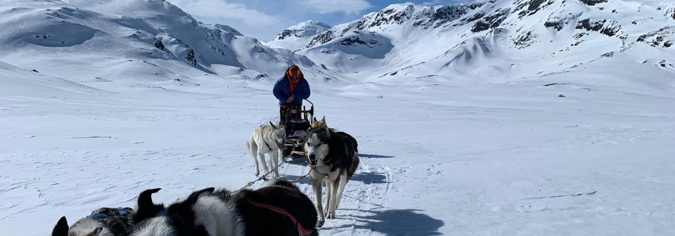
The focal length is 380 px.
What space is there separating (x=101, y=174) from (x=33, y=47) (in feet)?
290

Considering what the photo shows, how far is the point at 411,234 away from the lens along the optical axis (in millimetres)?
4387

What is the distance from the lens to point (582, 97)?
33.2 metres

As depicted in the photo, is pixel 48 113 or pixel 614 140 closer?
pixel 614 140

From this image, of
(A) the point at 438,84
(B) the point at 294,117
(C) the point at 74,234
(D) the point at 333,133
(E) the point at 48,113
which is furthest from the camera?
(A) the point at 438,84

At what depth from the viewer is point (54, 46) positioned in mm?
77312

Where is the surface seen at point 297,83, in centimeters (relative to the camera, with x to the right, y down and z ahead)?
(-89, -77, 839)

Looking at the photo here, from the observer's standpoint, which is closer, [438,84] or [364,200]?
[364,200]

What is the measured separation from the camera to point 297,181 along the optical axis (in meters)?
7.11

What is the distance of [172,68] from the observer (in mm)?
77812

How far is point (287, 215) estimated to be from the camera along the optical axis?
2.70 meters

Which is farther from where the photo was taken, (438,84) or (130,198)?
(438,84)

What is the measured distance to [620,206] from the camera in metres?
4.66

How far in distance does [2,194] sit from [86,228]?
4.46 meters

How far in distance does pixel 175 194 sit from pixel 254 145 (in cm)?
209

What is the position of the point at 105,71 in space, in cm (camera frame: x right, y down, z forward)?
(-3533, -706, 5762)

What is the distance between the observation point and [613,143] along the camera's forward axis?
31.4 ft

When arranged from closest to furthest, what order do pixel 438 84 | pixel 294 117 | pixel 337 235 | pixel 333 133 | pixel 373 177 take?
pixel 337 235 < pixel 333 133 < pixel 373 177 < pixel 294 117 < pixel 438 84

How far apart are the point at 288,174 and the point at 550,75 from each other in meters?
68.4

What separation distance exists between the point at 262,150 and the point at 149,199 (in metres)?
5.06

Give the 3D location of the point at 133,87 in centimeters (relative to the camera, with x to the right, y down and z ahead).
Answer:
(-2036, -302, 3788)

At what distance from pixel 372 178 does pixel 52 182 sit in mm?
5319

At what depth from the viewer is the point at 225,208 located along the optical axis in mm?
2324
